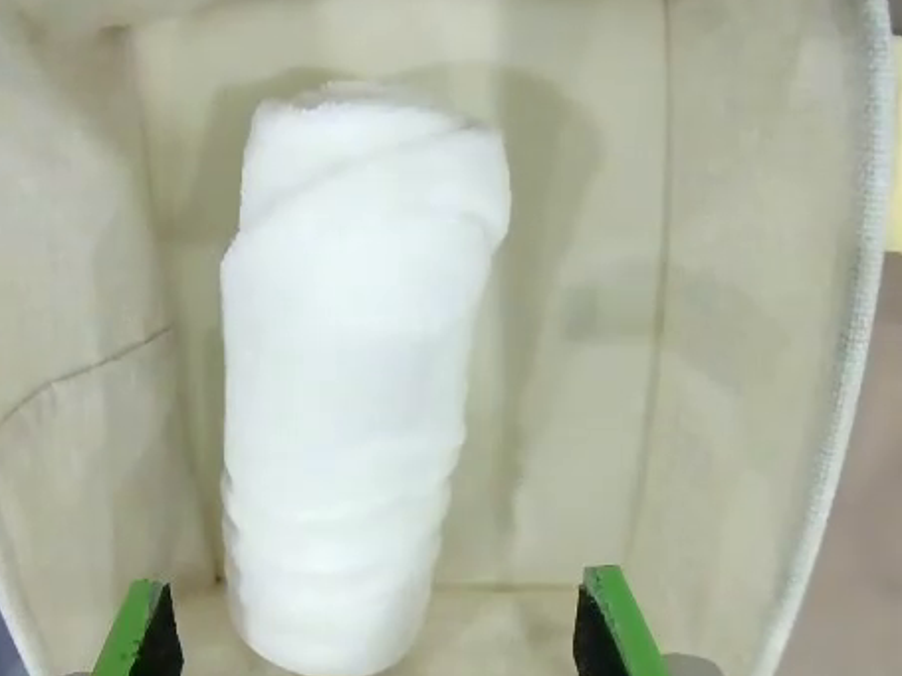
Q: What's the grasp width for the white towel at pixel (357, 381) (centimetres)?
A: 7.8 cm
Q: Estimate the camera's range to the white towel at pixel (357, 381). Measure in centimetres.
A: 20.9 cm
